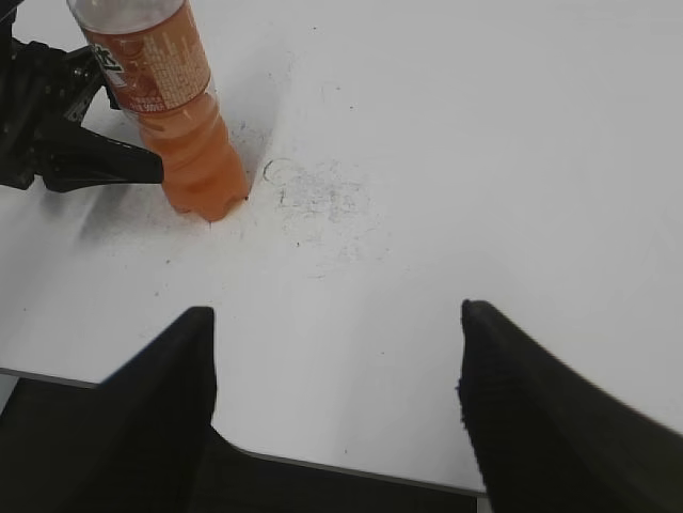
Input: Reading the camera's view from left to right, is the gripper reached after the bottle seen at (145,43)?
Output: Yes.
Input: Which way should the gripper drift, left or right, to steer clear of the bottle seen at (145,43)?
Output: Right.
